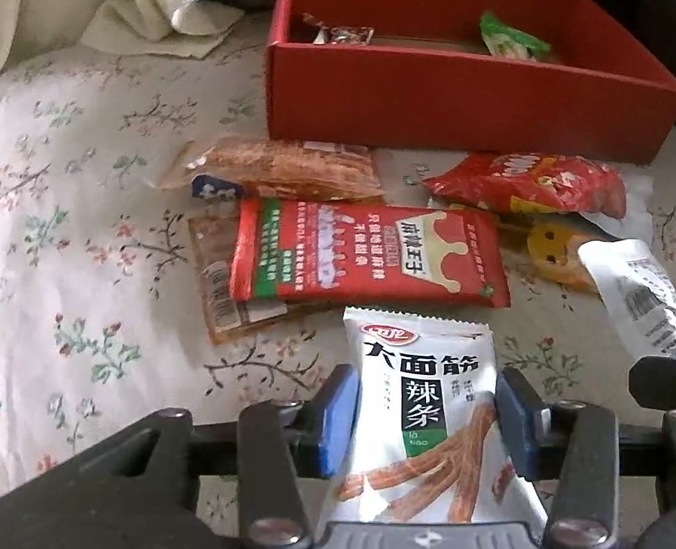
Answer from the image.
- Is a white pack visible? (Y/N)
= Y
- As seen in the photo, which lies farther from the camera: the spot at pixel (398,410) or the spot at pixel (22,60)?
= spot at pixel (22,60)
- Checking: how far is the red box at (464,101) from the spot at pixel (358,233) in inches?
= 4.5
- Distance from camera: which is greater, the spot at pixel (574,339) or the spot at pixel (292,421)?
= spot at pixel (574,339)
